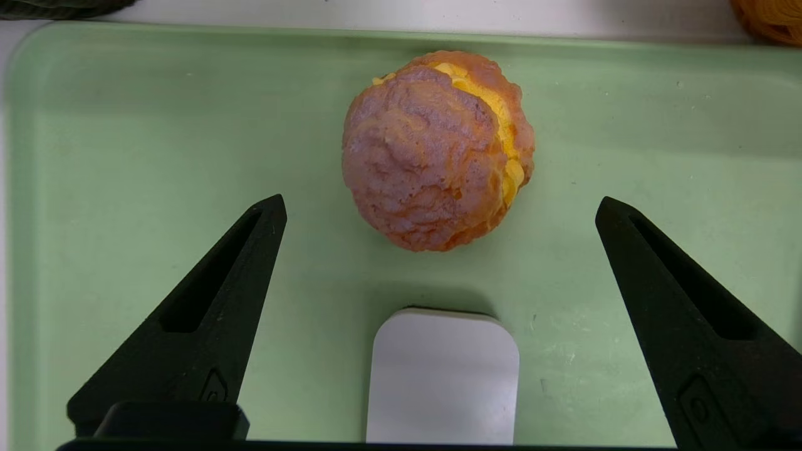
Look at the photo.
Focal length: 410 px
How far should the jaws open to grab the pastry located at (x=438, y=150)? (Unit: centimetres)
Looks like 7 centimetres.
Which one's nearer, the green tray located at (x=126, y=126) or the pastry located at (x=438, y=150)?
The pastry is closer.
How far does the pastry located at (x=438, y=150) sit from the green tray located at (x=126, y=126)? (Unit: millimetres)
I'd say 170 millimetres.
